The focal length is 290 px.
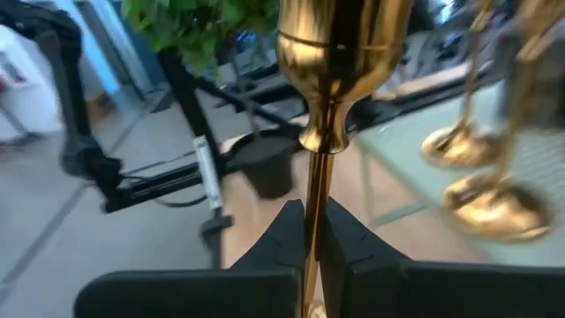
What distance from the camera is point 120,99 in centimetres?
499.1

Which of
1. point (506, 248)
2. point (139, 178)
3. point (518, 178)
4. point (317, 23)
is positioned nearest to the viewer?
point (317, 23)

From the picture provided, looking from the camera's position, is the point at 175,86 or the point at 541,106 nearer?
the point at 541,106

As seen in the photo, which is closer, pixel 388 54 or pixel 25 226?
pixel 388 54

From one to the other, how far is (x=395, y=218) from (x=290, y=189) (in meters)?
0.194

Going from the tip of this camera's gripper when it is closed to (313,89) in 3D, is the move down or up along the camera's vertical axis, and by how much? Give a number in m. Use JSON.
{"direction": "up", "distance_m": 0.037}

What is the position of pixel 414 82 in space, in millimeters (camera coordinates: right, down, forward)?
(381, -220, 805)

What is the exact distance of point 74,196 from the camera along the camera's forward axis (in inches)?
105.54

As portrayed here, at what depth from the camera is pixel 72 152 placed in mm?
562

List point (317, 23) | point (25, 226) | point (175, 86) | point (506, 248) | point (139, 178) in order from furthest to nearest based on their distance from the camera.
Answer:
point (25, 226)
point (139, 178)
point (175, 86)
point (506, 248)
point (317, 23)

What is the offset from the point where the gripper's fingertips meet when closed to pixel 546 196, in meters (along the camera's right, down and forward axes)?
(0.187, 0.008, 0.100)

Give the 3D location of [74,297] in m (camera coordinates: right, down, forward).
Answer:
(-1.157, 0.771, 1.588)

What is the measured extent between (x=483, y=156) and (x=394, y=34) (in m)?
0.244

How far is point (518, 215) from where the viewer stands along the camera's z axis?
0.192 m

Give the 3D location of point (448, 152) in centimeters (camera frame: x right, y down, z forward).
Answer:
(15.5, -0.7, 26.1)

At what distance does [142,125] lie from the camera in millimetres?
3769

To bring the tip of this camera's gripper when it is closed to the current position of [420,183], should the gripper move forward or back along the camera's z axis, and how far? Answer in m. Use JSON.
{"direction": "forward", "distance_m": 0.140}

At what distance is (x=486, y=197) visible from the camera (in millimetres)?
203

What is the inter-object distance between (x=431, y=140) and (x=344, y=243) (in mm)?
263

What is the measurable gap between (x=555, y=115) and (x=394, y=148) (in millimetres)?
141

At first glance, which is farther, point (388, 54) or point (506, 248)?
point (506, 248)

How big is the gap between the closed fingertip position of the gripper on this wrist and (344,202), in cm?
38.6

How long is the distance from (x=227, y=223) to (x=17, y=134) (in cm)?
477.5

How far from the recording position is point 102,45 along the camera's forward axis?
14.715ft

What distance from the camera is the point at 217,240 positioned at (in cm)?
48.8

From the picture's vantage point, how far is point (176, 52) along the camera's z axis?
50.5 centimetres

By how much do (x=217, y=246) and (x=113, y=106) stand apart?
5281 mm
